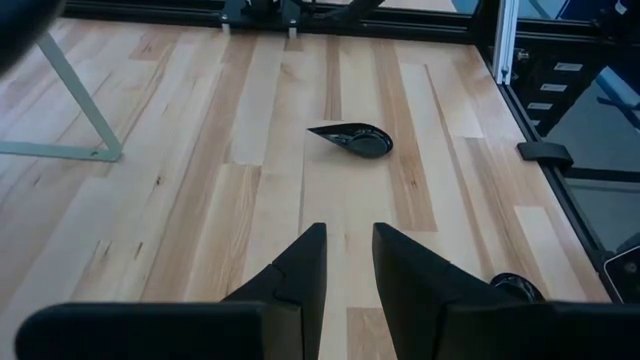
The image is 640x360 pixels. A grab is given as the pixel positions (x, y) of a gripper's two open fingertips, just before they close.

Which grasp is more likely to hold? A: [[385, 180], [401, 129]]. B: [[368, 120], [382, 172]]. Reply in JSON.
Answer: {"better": "B", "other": "slips"}

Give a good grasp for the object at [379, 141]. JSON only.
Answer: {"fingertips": [[355, 171], [373, 121]]}

